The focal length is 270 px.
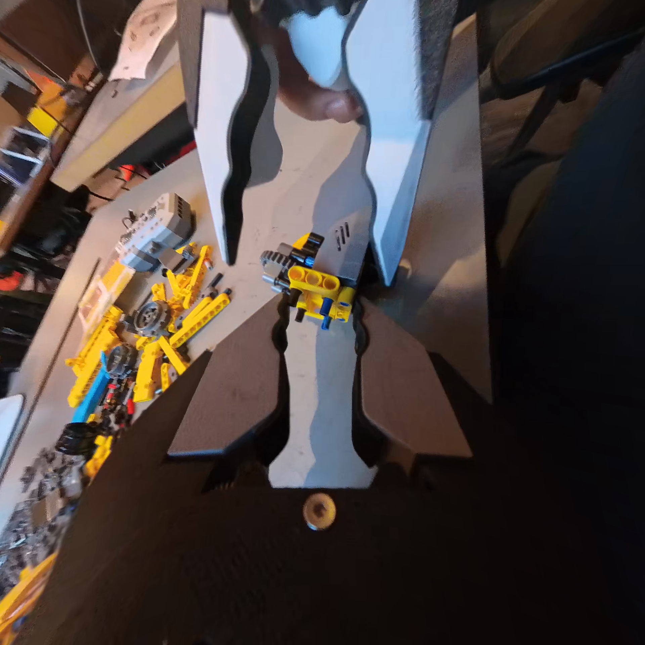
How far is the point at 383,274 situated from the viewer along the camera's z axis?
4.92 inches

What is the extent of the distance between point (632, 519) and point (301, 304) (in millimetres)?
144

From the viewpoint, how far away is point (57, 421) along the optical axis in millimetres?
346

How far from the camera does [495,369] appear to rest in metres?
0.126

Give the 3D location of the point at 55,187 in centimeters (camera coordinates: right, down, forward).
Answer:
(-139.2, -70.4, 141.0)

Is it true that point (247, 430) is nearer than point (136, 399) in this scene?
Yes

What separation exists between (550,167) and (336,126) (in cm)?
18.6

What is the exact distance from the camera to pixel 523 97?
89.9cm

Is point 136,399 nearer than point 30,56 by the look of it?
Yes

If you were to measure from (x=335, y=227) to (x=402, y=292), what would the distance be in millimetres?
58

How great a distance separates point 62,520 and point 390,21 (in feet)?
1.358

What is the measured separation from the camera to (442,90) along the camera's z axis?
19.6 centimetres

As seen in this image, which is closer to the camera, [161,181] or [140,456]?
[140,456]

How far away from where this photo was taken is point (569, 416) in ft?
0.347

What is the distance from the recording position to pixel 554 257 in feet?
0.391

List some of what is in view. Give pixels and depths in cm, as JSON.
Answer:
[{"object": "grey tabletop", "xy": [296, 188], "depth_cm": 24.7}]

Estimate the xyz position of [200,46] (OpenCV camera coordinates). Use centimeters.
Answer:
(-5.2, -11.6, 11.4)

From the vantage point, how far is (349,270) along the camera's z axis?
120 mm
